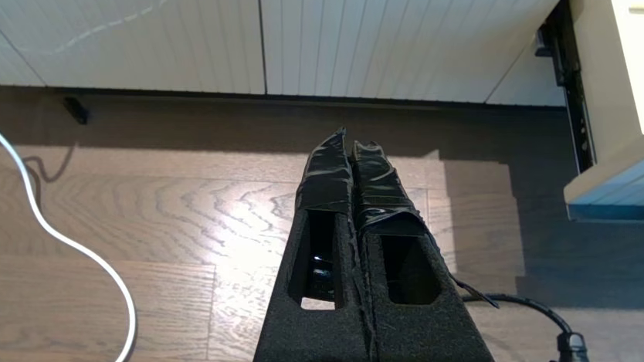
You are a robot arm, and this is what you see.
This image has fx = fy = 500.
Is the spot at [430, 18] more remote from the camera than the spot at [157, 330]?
no
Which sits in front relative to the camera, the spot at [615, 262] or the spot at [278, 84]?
the spot at [278, 84]
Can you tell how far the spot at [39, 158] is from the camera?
approximately 76.3 centimetres
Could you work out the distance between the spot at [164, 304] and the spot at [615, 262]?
approximately 67.2 centimetres
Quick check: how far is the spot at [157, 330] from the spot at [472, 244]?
approximately 47.7 centimetres
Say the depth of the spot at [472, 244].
approximately 77.0 centimetres
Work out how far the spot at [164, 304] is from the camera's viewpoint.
approximately 70.5 centimetres
